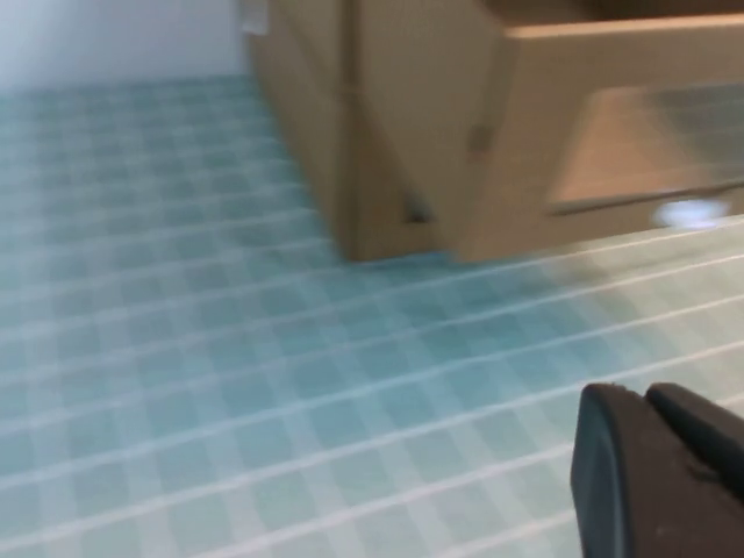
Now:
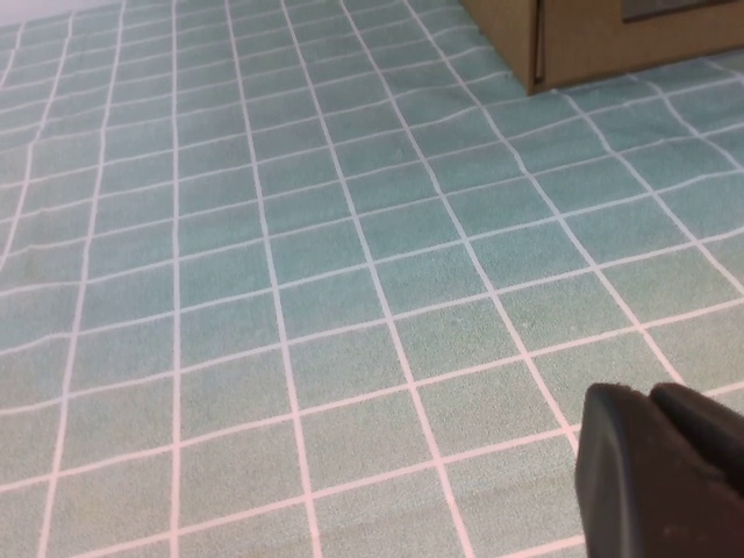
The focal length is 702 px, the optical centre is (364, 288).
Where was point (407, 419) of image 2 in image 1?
out of view
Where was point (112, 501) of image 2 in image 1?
out of view
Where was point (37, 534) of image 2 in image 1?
out of view
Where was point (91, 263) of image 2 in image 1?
out of view
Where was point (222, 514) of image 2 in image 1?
out of view
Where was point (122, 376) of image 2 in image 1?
[26, 529]
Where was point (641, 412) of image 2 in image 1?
on the gripper
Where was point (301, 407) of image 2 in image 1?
out of view
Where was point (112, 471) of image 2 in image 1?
out of view
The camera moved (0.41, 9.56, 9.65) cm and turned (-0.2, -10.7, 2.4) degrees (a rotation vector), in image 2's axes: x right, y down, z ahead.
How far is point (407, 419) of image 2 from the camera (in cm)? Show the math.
Match in image 1: out of view, so can't triangulate
Estimated depth: about 27.0 cm
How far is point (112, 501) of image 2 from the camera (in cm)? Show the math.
Match in image 1: out of view, so can't triangulate
Estimated depth: about 26.2 cm
